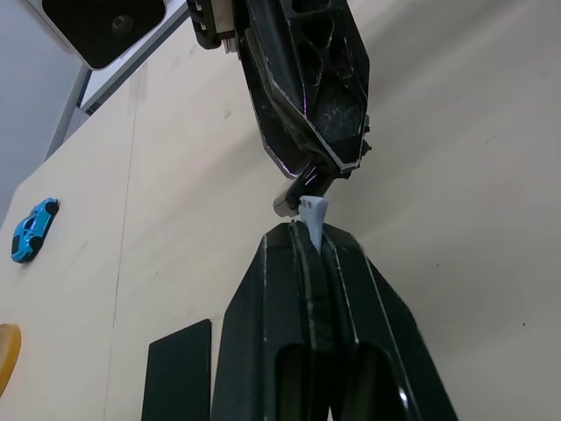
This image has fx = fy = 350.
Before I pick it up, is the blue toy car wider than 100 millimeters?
no
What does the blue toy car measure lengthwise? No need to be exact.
93 millimeters
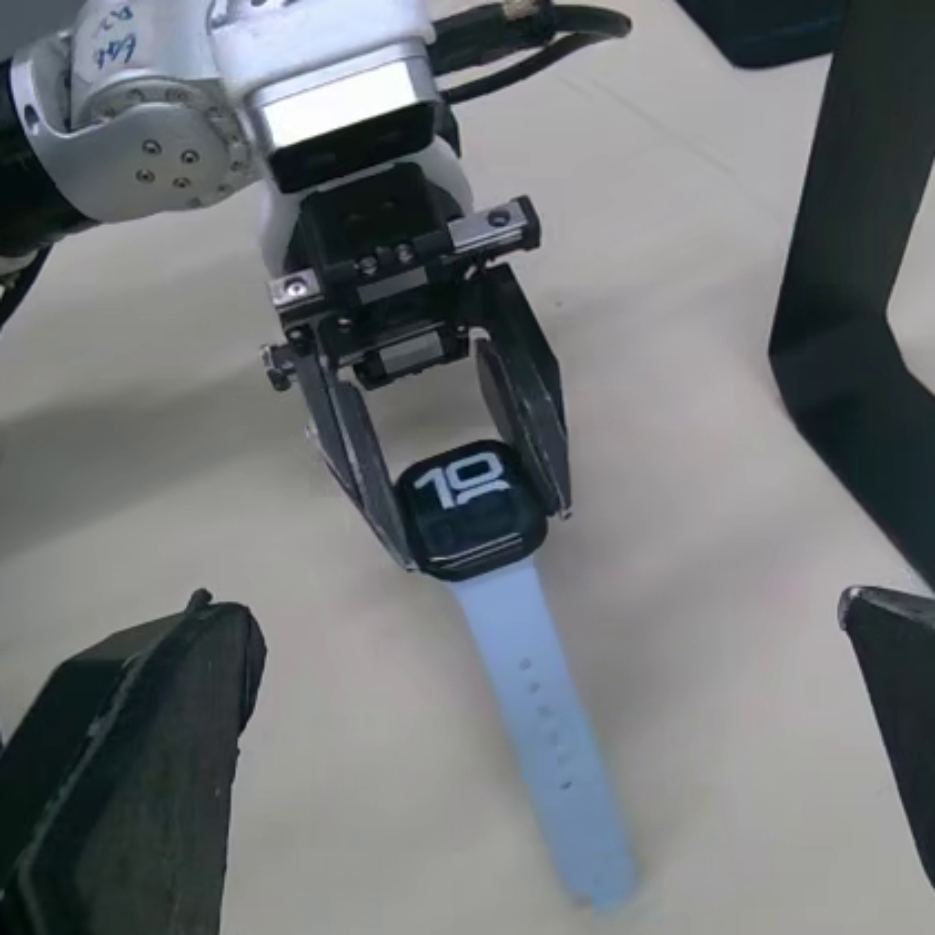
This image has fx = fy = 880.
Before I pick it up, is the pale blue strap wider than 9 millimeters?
yes
